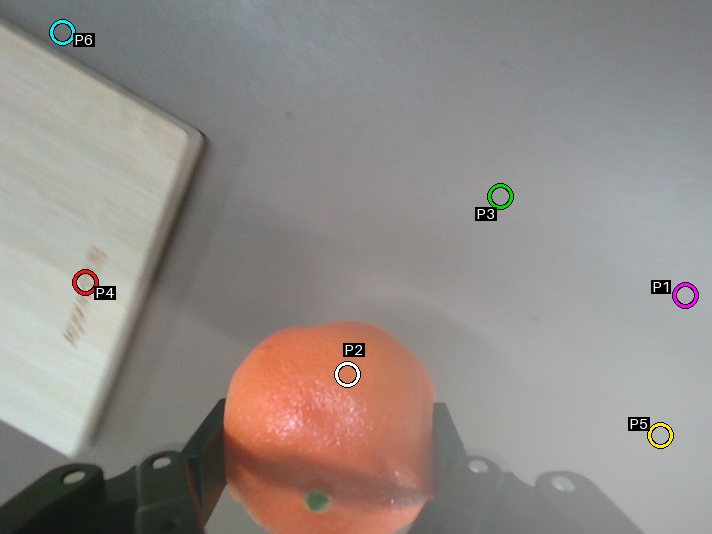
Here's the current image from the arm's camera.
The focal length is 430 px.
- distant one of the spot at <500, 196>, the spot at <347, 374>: the spot at <500, 196>
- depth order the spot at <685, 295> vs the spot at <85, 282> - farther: the spot at <85, 282>
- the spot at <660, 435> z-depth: 9.4 inches
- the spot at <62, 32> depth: 8.7 inches
